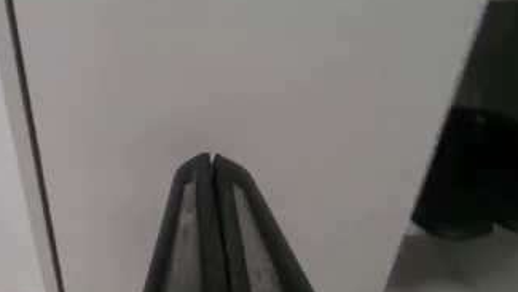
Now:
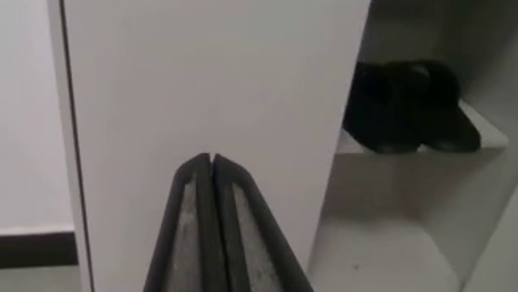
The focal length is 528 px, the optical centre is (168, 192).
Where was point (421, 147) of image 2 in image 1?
[494, 228]
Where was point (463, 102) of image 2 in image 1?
out of view
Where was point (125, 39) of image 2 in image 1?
[108, 138]
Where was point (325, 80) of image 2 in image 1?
[390, 175]
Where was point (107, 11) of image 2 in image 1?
[81, 104]
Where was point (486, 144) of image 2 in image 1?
out of view
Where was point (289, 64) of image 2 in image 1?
[341, 158]
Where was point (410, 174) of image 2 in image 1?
hidden
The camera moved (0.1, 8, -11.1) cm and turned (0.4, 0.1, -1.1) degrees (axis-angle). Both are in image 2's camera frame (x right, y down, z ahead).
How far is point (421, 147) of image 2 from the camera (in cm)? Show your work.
Match in image 1: (494, 228)
Lens distortion: small
With the camera's turn undone = (494, 228) rotated by (-0.4, -0.1, 1.1) degrees = (492, 238)
Shift in y = 238 - 147 = 91 px
Pixels from centre = 238 - 192 = 46 px
Depth = (focal length * move down - pixels from centre * move ahead) / shift = (528 * 8 - 46 * (-11.1)) / 91 = (4224 - (-510.6)) / 91 = 4734.6 / 91 = 52.0 cm
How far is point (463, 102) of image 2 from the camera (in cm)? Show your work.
Match in image 1: out of view, so can't triangulate
Estimated depth ~ 59.9 cm
